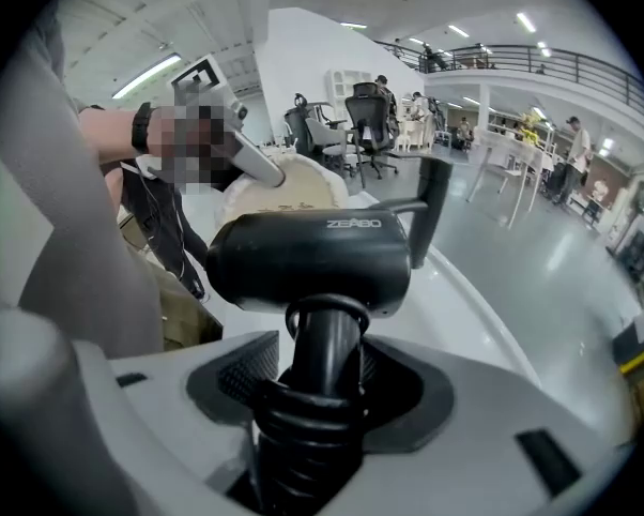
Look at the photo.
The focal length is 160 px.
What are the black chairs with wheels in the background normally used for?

Sitting at a desk

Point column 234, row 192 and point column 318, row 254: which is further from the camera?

point column 234, row 192

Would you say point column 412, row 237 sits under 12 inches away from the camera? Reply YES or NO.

YES.

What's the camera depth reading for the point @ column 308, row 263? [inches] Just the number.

3.5

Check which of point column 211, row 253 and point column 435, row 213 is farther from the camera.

point column 435, row 213

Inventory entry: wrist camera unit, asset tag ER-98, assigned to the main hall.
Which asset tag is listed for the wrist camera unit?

The wrist camera unit's asset tag is ER-98.

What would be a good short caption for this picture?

Fisheye view of a busy robotics workspace

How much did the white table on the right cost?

I can't tell what the table cost from a photo.

